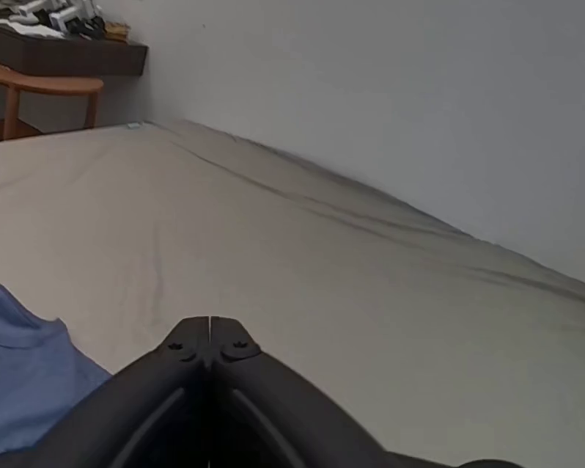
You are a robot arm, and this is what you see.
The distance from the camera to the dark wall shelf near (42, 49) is 1109 mm.
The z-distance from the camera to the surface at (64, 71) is 1237 mm.
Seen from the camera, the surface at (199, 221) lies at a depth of 884 mm.
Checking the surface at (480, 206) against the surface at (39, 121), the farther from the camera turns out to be the surface at (39, 121).
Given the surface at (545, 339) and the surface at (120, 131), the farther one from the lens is the surface at (120, 131).
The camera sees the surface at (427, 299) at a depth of 884 mm.
